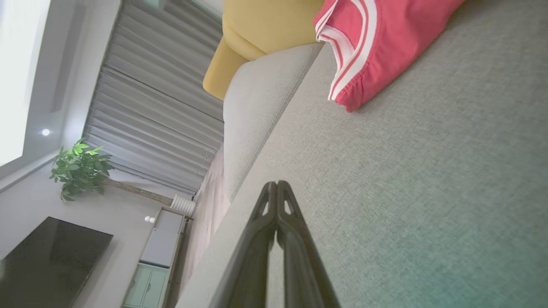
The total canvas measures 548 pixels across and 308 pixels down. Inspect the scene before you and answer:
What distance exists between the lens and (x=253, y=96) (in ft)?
2.645

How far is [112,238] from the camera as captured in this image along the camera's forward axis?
2.588 meters

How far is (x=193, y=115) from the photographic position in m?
3.604

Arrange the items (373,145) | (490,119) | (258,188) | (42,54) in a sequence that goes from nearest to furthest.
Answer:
(490,119), (373,145), (258,188), (42,54)

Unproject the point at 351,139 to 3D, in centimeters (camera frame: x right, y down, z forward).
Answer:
(7.3, -3.0, 20.0)

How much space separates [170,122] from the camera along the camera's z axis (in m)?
3.566

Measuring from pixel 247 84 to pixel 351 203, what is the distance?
1.083 meters

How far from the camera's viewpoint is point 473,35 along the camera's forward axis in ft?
0.455

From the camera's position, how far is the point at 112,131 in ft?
11.157

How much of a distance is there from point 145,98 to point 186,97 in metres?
0.620

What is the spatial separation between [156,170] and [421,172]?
4339 mm

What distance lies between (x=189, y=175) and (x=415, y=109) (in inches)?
167.27

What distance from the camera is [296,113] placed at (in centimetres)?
34.9

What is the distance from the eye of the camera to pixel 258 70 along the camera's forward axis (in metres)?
1.023

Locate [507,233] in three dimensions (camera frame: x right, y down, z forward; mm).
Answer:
(109, 29, 93)

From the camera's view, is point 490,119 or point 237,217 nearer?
point 490,119

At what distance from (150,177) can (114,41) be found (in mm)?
2188

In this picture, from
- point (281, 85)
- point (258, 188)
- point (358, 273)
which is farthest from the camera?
point (281, 85)

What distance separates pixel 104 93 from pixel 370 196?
13.786ft

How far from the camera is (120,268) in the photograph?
7.724 ft

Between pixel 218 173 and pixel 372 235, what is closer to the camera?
pixel 372 235

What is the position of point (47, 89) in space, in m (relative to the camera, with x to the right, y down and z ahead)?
(-2.900, -1.038, 2.536)

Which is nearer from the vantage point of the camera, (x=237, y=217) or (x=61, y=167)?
(x=237, y=217)
